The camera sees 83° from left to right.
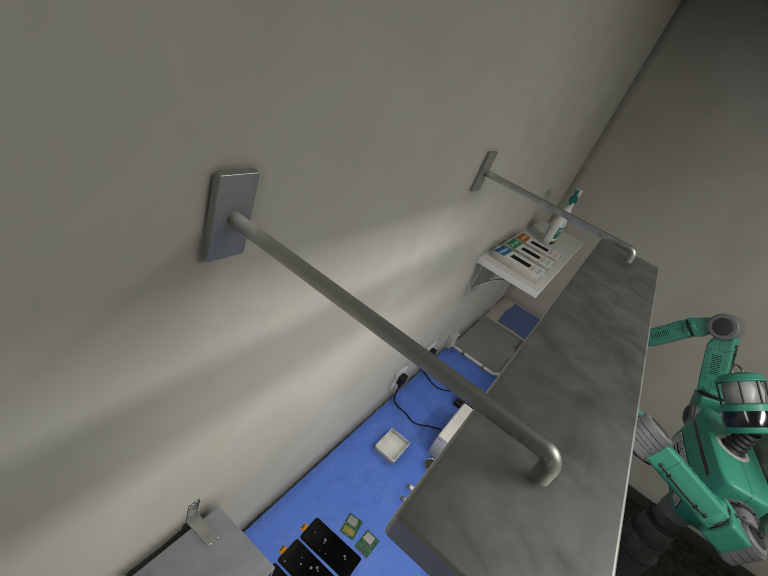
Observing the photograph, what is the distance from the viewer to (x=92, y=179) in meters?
0.324

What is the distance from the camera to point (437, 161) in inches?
31.74

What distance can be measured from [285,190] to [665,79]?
232.0cm

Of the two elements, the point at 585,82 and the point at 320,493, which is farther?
the point at 585,82

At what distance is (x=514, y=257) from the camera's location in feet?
5.239

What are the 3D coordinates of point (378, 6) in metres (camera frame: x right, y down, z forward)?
(-0.006, -0.299, 0.461)

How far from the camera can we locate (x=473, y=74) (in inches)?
28.57

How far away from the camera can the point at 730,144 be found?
6.611 ft

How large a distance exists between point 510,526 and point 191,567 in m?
0.691

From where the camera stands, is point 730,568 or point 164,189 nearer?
point 164,189

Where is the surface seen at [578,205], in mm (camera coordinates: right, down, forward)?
(1091, -463, 2435)

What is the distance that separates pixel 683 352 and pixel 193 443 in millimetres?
2558

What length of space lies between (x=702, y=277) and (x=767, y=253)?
0.272 m

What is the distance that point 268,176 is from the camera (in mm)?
471

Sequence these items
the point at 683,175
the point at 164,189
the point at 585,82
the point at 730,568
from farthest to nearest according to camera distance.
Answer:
the point at 730,568, the point at 683,175, the point at 585,82, the point at 164,189

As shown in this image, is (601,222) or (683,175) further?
(601,222)

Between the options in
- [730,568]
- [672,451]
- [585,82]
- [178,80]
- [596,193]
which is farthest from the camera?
[730,568]

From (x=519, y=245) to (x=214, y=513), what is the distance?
1380 millimetres

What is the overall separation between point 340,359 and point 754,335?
2.277 m

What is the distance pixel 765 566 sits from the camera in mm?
2431

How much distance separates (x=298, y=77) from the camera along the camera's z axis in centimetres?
42.7

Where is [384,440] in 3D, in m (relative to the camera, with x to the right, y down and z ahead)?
(0.002, 0.515, 1.467)

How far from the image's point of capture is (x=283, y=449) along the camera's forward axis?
40.27 inches
